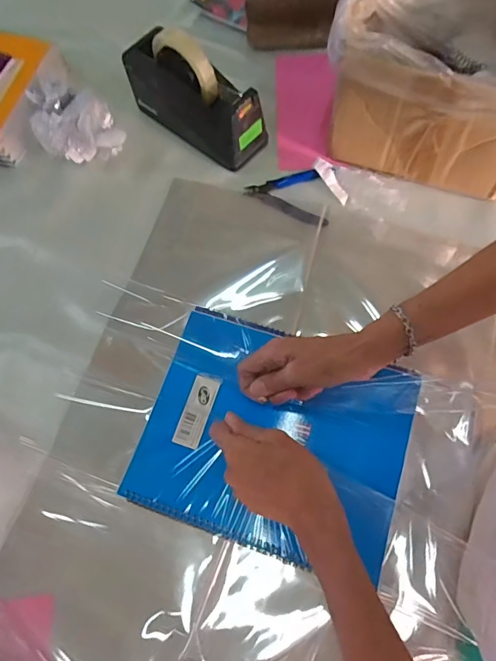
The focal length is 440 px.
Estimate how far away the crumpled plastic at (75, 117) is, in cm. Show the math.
Endpoints: (33, 133), (125, 133)
Physical size: about 12.8 cm
Size in pixels = 125 - 33 = 92 px
Distance = focal length * physical size / size in pixels = 440 * 12.8 / 92 = 61.2 cm
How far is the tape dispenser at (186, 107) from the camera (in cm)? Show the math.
Endpoints: (129, 46), (260, 151)
Physical size: about 22.6 cm
Size in pixels = sqrt((260 - 129)^2 + (151 - 46)^2) = 168 px
Distance = focal length * physical size / size in pixels = 440 * 22.6 / 168 = 59.2 cm
